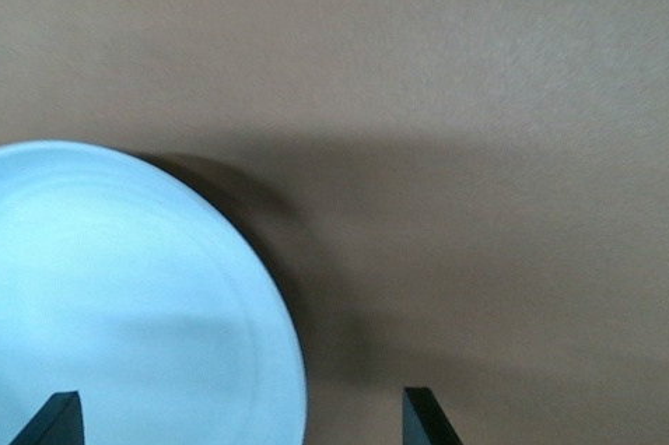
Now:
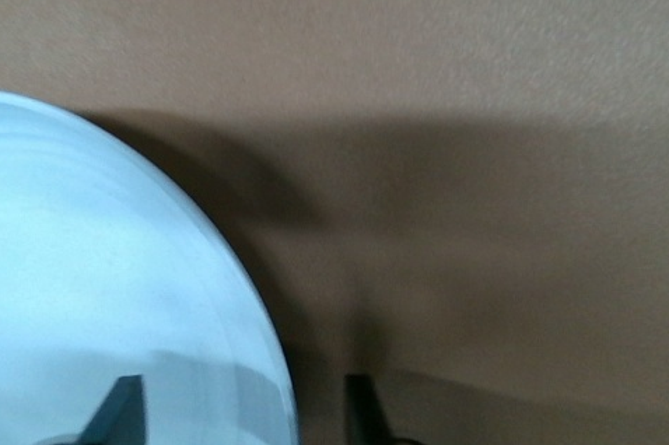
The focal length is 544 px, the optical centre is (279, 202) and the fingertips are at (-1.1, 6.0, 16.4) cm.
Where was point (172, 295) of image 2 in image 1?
[203, 282]
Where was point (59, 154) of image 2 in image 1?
[122, 186]
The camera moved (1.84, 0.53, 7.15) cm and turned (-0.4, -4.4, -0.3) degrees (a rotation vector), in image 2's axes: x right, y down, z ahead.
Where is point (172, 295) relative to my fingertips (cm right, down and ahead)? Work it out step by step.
In image 1: (203, 282)
Lens distortion: small
With the camera's turn undone = (203, 282) rotated by (0.4, 4.4, 0.3) degrees = (245, 277)
Parallax in x = 245 - 172 = 73 px
Pixels from centre = 245 - 279 = -34 px
Depth = (focal length * move right - pixels from centre * move ahead) / parallax = (544 * 1.84 - (-34) * 7.15) / 73 = (1000.96 - (-243.1)) / 73 = 1244.06 / 73 = 17.0 cm
Right of the camera = (x - centre x) * depth / focal length = (172 - 279) * 17.0 / 544 = -3.3 cm
Down from the camera = (y - centre y) * depth / focal length = (295 - 202) * 17.0 / 544 = 2.9 cm
Offset = (right, down, depth) - fingertips = (-3.3, 2.9, 17.0) - (-1.1, 6.0, 16.4) = (-2.2, -3.1, 0.6) cm
Would the fingertips close on that exact spot? no
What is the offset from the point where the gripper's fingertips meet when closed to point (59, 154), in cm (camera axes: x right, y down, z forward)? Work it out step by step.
In image 1: (122, 186)
Lens distortion: small
With the camera's turn undone = (122, 186) rotated by (0.4, 4.4, 0.3) degrees = (166, 182)
Parallax in x = 166 - 59 = 107 px
Pixels from centre = 166 - 279 = -113 px
Depth = (focal length * move right - pixels from centre * move ahead) / parallax = (544 * 1.84 - (-113) * 7.15) / 107 = (1000.96 - (-807.95)) / 107 = 1808.91 / 107 = 16.9 cm
Right of the camera = (x - centre x) * depth / focal length = (59 - 279) * 16.9 / 544 = -6.8 cm
Down from the camera = (y - centre y) * depth / focal length = (154 - 202) * 16.9 / 544 = -1.5 cm
Offset = (right, down, depth) - fingertips = (-6.8, -1.5, 16.9) - (-1.1, 6.0, 16.4) = (-5.7, -7.5, 0.5) cm
Would the fingertips close on that exact spot? no
